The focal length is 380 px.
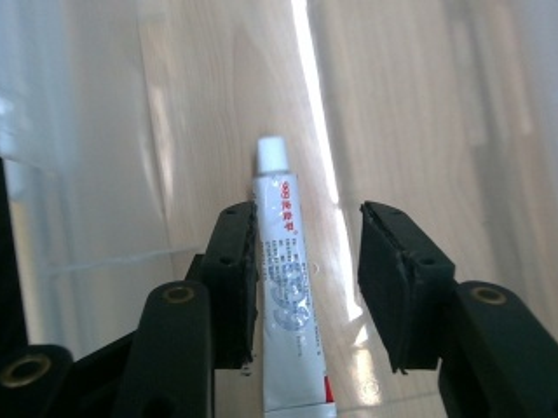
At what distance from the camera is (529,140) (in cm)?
20.0

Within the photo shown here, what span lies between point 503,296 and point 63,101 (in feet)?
0.666

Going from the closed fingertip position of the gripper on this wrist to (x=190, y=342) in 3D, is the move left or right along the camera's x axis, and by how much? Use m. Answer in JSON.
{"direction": "left", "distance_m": 0.022}

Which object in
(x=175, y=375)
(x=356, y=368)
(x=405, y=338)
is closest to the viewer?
(x=175, y=375)

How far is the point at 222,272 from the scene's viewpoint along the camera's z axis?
74 millimetres

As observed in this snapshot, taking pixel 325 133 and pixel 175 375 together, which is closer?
pixel 175 375

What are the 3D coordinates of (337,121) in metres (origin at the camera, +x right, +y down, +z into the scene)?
(0.030, -0.046, 0.197)

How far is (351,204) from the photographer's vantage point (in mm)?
194

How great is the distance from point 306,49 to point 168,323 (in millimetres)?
173

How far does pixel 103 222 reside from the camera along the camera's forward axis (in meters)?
0.186

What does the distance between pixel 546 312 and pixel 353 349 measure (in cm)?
10.2

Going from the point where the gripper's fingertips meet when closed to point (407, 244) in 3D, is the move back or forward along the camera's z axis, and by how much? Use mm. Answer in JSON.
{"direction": "back", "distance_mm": 33}

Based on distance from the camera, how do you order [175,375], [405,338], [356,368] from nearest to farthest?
[175,375] < [405,338] < [356,368]

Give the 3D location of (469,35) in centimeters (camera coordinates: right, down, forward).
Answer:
(10.3, -9.4, 20.3)

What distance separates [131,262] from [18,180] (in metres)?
0.069

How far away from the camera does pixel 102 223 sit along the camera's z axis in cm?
18.6

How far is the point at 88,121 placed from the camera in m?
0.190

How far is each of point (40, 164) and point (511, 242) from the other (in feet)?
0.794

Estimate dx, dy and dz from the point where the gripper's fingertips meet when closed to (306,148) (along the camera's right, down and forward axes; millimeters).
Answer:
(6, -37, 82)

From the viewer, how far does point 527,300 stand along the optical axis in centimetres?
19.4

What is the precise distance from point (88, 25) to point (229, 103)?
0.084 m

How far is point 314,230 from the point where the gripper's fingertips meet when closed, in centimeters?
8.1

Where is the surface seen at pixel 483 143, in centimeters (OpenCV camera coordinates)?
(10.8, -3.4, 19.9)

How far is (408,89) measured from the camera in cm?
19.9

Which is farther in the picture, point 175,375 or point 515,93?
point 515,93

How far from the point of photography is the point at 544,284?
0.195 m

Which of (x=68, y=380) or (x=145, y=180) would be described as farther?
(x=145, y=180)
